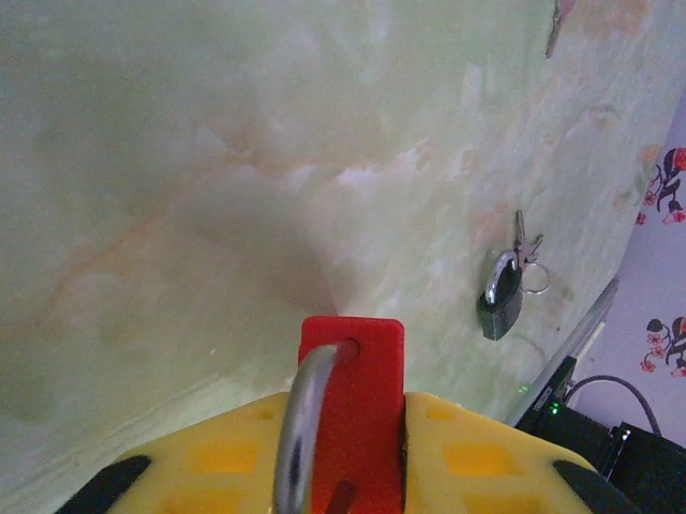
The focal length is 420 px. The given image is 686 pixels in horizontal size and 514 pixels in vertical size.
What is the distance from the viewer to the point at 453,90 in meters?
0.132

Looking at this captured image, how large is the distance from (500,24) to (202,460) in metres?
0.152

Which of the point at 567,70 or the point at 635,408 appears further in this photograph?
the point at 635,408

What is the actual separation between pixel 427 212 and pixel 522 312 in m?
0.174

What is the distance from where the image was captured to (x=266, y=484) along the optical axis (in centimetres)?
5.8

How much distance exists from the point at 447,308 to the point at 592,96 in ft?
0.523

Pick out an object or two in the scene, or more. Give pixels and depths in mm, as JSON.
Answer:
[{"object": "dark padlock", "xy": [502, 302], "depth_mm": 208}, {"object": "lock", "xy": [354, 360], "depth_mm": 83}]

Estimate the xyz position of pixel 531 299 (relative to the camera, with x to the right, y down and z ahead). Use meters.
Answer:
(0.129, 0.029, 0.288)

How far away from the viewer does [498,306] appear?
0.680 ft

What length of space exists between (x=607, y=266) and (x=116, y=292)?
556 millimetres

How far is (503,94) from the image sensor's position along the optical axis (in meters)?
0.158

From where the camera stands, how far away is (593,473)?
60 mm

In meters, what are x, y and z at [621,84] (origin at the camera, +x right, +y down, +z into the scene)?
(0.184, -0.114, 0.276)

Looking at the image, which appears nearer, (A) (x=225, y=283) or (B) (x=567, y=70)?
(A) (x=225, y=283)

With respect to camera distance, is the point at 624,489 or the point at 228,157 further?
the point at 624,489

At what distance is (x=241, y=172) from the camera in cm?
8.5

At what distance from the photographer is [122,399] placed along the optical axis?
0.270 feet

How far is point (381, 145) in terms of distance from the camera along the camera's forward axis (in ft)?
0.376
